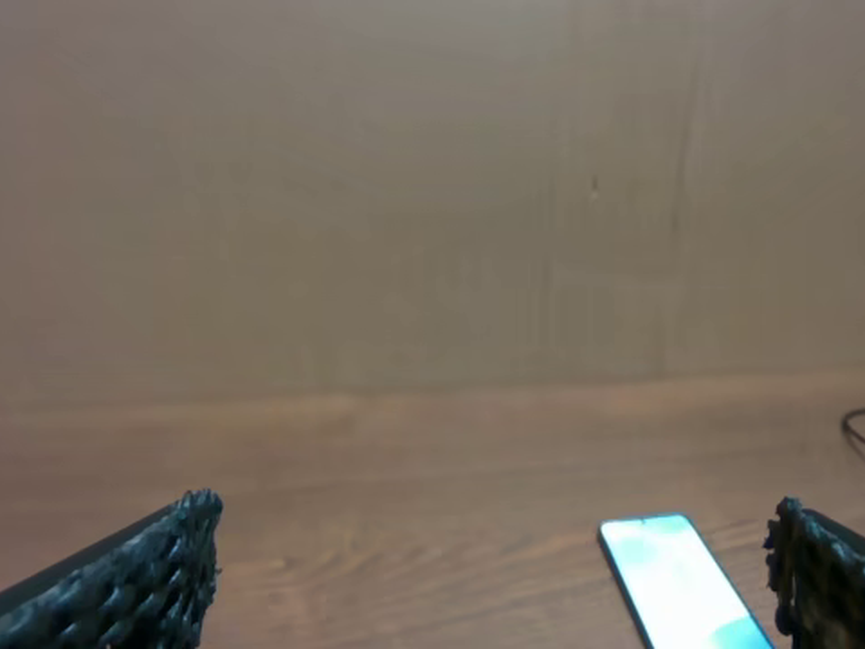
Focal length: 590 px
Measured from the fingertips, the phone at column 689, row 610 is 35cm away.
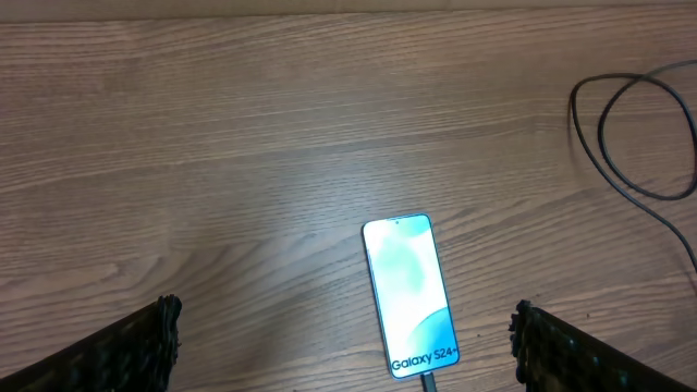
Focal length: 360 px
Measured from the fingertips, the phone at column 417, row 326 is 29cm away.
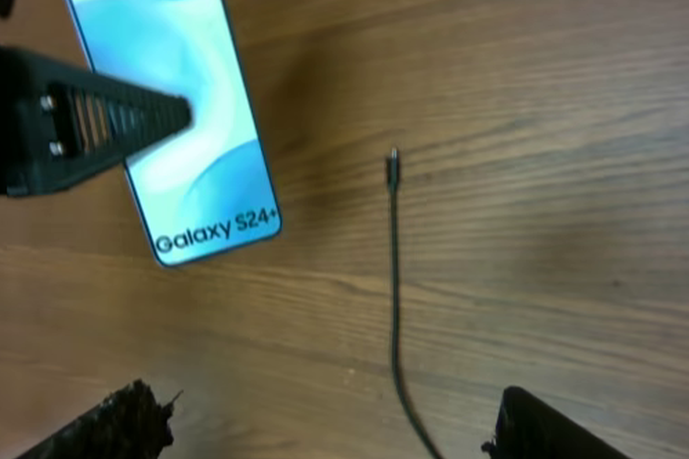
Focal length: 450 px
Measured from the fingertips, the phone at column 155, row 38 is 22cm away.
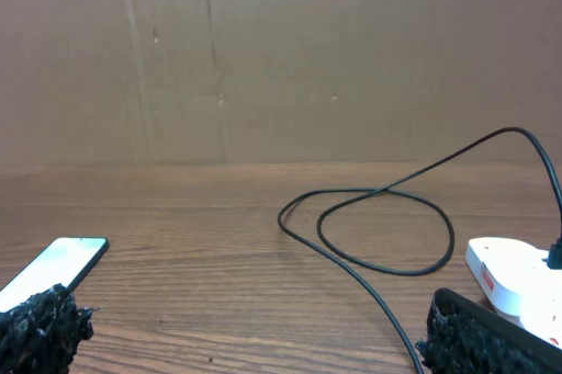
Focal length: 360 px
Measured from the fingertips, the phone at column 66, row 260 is 39cm away.
